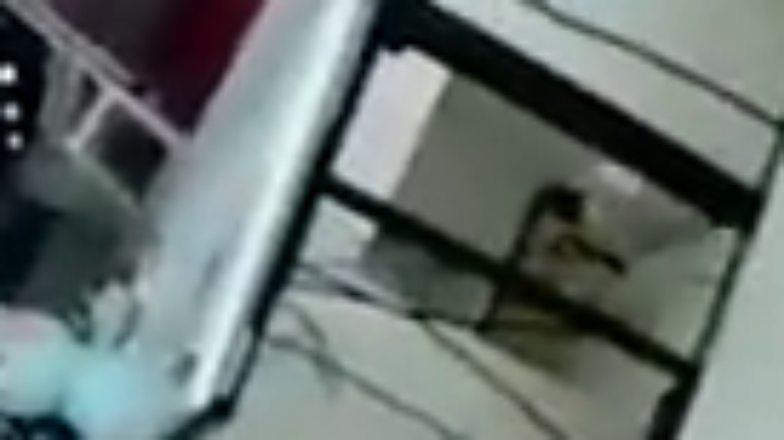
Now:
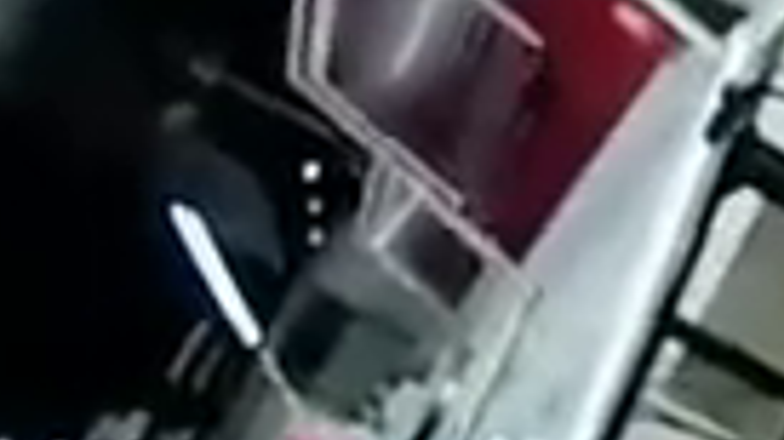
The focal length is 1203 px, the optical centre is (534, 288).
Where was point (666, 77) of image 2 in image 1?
out of view
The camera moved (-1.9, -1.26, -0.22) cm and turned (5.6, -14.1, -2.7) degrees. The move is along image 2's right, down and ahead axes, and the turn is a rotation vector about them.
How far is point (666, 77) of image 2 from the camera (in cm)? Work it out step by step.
Same point in image 1: out of view, so can't triangulate
Depth by eye ~ 57.0 cm
